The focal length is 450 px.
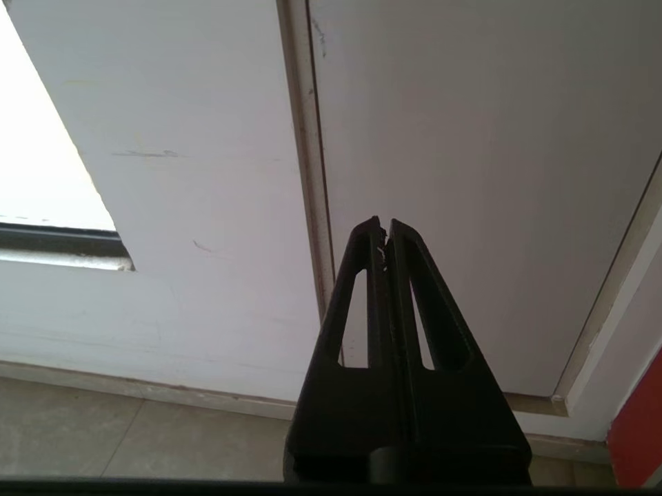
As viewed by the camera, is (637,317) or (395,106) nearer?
(395,106)

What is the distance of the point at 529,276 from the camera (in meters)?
0.80

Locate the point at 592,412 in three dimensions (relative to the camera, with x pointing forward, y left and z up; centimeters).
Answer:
(96.9, -57.8, -36.5)

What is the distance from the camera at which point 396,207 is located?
0.76 meters

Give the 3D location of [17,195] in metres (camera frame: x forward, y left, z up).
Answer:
(1.008, 0.689, 0.114)

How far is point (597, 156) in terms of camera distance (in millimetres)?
633

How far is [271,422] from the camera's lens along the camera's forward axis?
1241 millimetres

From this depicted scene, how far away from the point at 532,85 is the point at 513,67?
0.04 metres

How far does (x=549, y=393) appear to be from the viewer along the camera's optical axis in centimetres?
100.9

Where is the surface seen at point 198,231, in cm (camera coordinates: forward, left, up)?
(85.5, 24.7, 3.1)

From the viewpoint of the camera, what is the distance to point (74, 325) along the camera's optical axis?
1.17 metres

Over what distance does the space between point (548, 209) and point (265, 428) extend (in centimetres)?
92.7

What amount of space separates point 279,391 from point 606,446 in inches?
31.65

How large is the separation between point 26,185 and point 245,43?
671 millimetres

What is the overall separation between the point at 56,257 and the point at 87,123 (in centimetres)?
41.6

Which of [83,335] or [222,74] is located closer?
[222,74]

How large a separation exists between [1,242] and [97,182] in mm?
433

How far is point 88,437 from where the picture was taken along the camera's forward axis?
125.8 cm

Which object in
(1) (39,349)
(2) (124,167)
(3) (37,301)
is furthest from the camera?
(1) (39,349)

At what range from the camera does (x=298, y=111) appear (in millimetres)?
671

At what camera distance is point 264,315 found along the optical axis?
3.207ft

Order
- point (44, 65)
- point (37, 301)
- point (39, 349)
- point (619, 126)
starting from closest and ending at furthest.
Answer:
point (619, 126) → point (44, 65) → point (37, 301) → point (39, 349)
